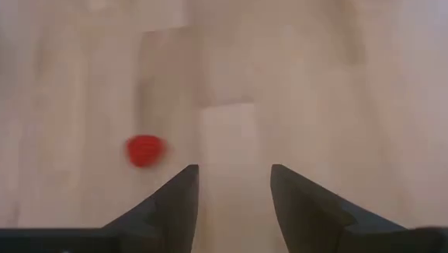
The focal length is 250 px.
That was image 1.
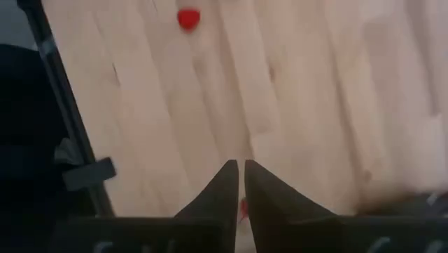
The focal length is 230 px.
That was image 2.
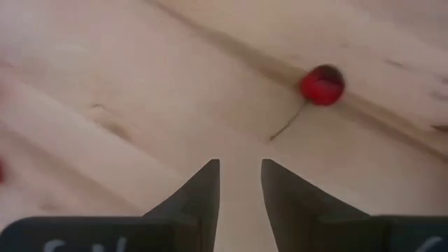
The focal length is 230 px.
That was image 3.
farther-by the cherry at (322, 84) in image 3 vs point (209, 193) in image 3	6.0 centimetres.
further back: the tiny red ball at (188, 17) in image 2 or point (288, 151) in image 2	Point (288, 151) in image 2.
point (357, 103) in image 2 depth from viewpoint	31.9 centimetres.
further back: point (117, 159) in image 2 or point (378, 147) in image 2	Point (378, 147) in image 2.
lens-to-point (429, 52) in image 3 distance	12.4 centimetres.
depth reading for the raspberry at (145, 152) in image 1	17.3 centimetres.
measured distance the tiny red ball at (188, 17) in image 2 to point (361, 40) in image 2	23.3 centimetres.
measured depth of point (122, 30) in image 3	14.6 centimetres.
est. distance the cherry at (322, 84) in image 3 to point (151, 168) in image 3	12.4 centimetres.
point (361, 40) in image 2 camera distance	30.6 centimetres.
